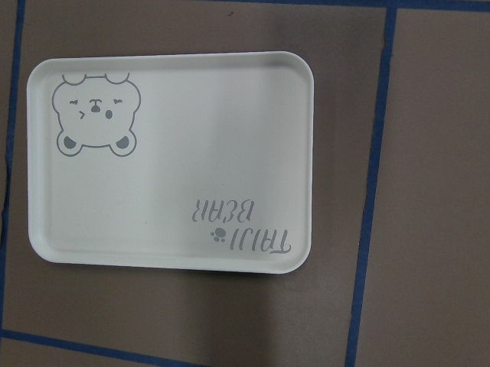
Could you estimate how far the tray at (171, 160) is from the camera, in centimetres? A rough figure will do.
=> approximately 38 cm
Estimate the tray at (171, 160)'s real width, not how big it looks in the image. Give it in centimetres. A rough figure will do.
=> approximately 31 cm
